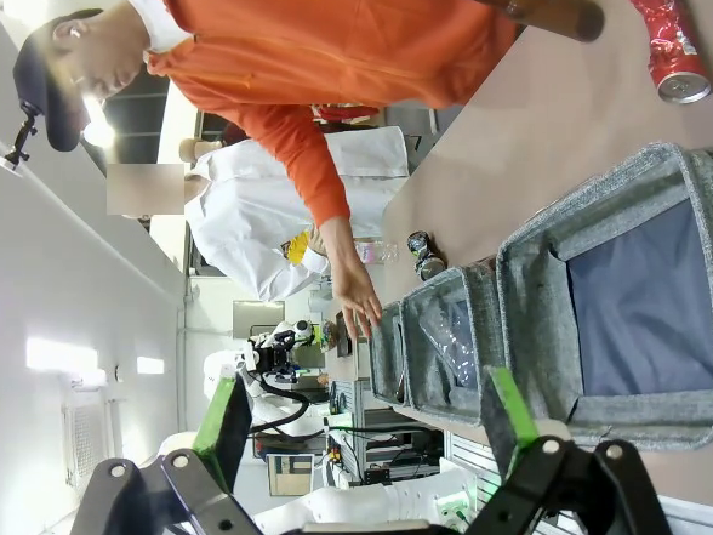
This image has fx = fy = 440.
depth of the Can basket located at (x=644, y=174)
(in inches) Approximately 11.3 inches
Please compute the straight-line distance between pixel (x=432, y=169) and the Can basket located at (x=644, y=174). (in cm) Approximately 66.1 centimeters
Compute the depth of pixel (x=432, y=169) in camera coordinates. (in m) Approximately 0.929 meters
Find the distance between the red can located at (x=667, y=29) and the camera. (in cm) Approximately 26.4 centimeters
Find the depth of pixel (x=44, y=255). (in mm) Approximately 2281 millimeters
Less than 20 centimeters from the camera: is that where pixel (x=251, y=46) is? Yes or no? No
